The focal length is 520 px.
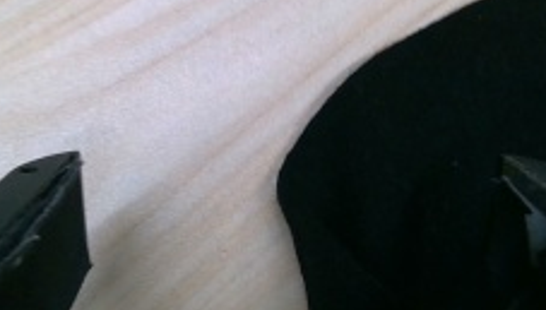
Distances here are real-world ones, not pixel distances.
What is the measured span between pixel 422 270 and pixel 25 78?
101 mm

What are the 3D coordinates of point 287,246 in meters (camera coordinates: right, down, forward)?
(0.003, 0.020, 0.116)

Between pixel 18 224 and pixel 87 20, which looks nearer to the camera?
pixel 18 224

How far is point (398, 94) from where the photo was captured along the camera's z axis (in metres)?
0.128

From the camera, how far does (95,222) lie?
4.43 inches

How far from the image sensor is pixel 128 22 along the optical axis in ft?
0.413

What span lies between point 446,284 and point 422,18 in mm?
66

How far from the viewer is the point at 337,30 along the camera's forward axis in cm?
13.1

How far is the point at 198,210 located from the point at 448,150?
6.0cm

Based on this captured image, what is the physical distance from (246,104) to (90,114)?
0.036m

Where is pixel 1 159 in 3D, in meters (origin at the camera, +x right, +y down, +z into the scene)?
(-0.061, 0.001, 0.114)

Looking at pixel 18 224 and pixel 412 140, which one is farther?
pixel 412 140

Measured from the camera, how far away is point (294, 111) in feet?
0.407

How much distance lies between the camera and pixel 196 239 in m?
0.114

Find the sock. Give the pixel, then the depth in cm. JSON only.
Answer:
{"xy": [503, 109], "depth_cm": 13.0}

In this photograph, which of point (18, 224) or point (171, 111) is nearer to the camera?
point (18, 224)

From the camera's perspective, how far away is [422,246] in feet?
0.390

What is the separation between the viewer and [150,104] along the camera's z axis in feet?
0.397
